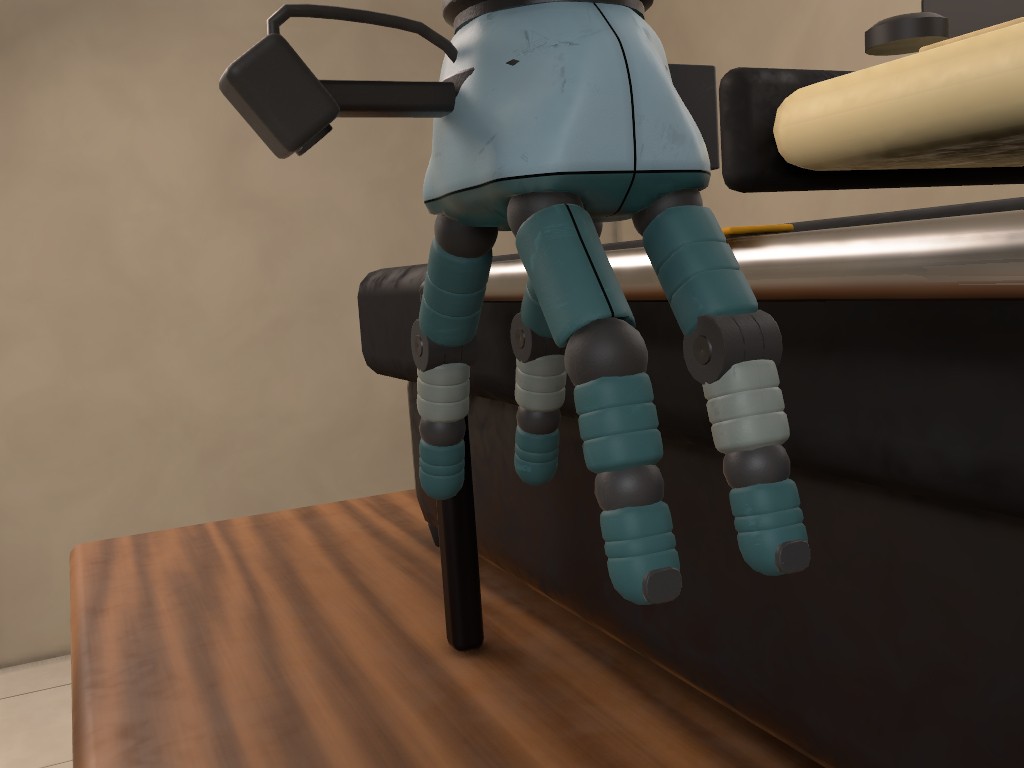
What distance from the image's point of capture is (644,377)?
0.22 metres

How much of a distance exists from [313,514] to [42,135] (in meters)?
2.13

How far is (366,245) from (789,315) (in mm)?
2890

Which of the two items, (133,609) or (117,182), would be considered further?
(117,182)

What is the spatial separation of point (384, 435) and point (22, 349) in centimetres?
114.7

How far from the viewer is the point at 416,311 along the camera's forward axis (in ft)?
2.88

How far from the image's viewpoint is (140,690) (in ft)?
2.29

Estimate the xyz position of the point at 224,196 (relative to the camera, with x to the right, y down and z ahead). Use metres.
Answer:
(-0.907, -0.592, 3.010)

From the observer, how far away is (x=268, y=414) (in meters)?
3.12

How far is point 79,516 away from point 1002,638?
2.96 m

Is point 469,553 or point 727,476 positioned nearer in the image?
point 727,476

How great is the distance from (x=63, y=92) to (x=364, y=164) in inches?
36.20

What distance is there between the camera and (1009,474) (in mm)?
335

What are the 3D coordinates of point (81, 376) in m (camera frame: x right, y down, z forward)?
(-1.298, -0.023, 2.875)

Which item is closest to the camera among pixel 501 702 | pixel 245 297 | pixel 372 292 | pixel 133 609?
pixel 501 702

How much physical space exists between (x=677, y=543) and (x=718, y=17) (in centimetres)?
272.2

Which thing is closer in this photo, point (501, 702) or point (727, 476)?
point (727, 476)

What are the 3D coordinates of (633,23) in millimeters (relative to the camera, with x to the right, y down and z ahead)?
(32, -94, 248)

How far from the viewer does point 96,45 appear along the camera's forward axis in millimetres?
2824

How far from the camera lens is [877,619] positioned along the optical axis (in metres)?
0.44

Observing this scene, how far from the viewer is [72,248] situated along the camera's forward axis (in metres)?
2.84

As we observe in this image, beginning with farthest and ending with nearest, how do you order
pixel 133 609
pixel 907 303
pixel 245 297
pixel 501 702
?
pixel 245 297 > pixel 133 609 > pixel 501 702 > pixel 907 303

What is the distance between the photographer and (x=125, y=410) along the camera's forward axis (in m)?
2.94
